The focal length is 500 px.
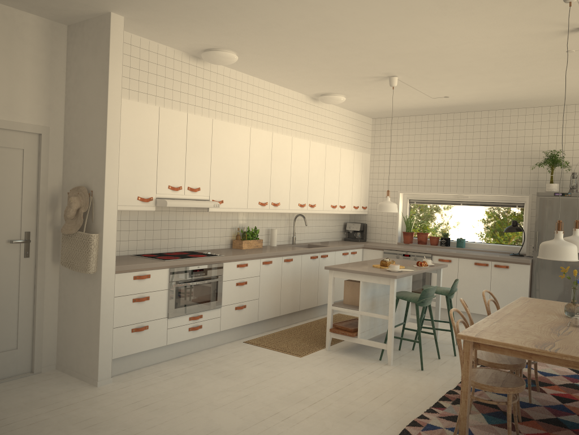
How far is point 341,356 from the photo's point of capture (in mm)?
4973

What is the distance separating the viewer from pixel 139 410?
351 cm

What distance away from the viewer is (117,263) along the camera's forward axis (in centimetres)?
416

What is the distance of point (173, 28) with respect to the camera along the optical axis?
4.17 meters

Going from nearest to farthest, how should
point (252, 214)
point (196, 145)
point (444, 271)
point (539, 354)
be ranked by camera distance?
1. point (539, 354)
2. point (196, 145)
3. point (252, 214)
4. point (444, 271)

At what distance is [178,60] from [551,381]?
4.50 metres

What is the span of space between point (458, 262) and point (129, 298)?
4.34 metres

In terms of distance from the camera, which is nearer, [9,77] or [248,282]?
[9,77]

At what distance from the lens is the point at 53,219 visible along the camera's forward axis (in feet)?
13.7

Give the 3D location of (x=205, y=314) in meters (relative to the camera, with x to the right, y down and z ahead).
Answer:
(-0.82, 0.98, 4.90)

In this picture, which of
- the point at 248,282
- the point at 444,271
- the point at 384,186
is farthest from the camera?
the point at 384,186

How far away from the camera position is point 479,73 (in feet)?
16.9

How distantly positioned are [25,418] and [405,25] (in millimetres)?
3886

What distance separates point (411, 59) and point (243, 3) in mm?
1899

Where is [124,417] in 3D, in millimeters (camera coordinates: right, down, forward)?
(-1121, 1376, 3399)

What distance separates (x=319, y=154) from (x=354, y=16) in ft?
10.4

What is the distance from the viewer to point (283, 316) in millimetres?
6035

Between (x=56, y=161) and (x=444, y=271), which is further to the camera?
(x=444, y=271)

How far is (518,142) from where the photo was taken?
22.1 ft

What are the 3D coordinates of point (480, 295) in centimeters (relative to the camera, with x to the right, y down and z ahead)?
(247, 105, 647)

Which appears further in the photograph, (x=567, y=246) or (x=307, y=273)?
(x=307, y=273)

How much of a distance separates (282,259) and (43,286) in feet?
8.58

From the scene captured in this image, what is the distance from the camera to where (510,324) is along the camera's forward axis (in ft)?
10.8
